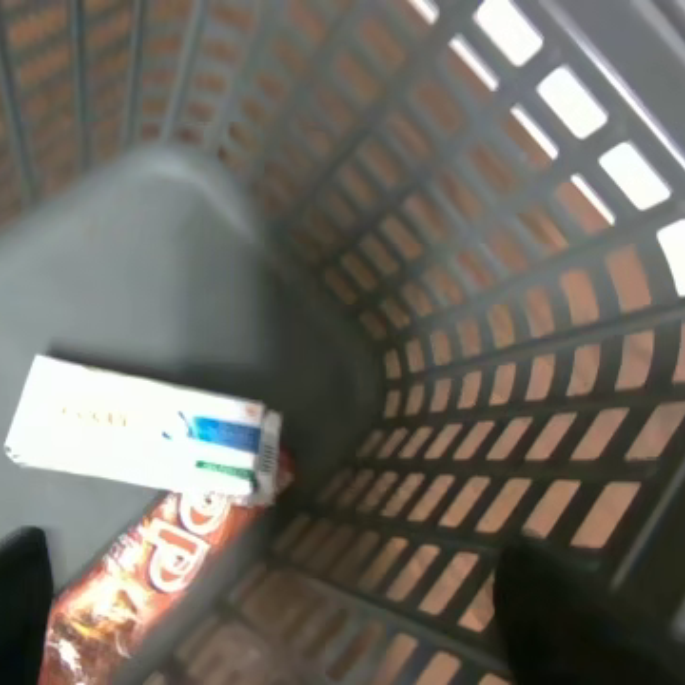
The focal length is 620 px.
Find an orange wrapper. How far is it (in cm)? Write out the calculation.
Location: (109, 607)
Edge pixels: (104, 555), (166, 611)
Size in pixels = sqrt((166 - 104)^2 + (611 - 555)^2) = 84 px
Physical size: about 4.3 cm
Distance = focal length * physical size / size in pixels = 620 * 4.3 / 84 = 31.7 cm
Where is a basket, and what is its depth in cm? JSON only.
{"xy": [465, 225], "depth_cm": 29.2}
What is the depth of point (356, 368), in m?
0.390
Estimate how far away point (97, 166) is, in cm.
36.7
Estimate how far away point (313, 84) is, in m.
0.298
